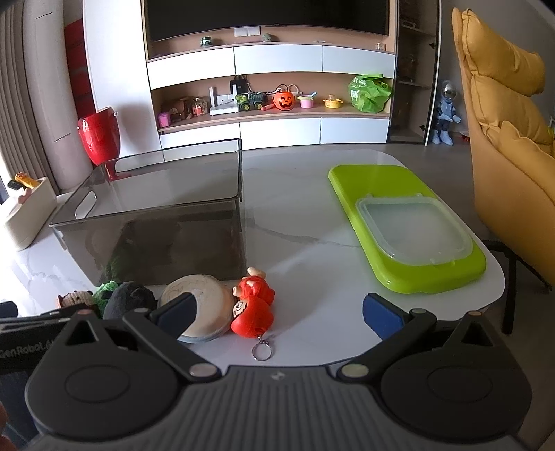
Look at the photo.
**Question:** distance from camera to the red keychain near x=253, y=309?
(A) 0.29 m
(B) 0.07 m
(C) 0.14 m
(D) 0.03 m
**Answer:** A

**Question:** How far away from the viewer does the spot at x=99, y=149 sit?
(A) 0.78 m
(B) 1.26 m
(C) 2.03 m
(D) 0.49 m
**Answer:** B

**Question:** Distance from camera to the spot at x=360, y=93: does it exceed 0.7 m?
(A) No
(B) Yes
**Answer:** B

